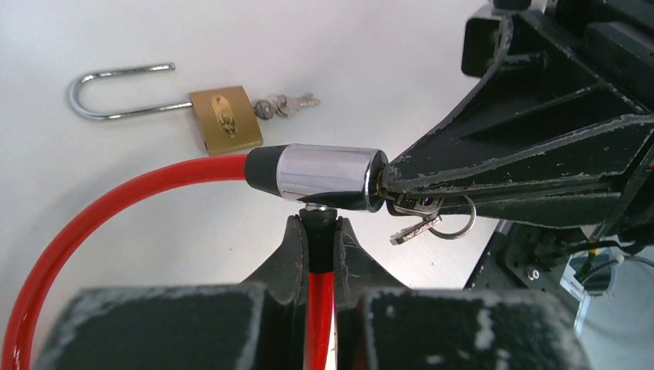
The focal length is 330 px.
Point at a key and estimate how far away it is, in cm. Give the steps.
Pixel: (287, 104)
Opposite edges: (275, 106), (320, 103)
Span in the image = sqrt((320 - 275)**2 + (106 - 103)**2) = 45 px
True span ~ 4.5 cm
Depth = focal length * true span / span in the image = 330 * 4.5 / 45 = 33.0 cm
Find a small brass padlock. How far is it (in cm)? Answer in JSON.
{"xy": [225, 111], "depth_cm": 27.1}
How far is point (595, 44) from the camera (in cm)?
12.0
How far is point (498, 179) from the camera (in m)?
0.110
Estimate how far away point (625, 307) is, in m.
0.378
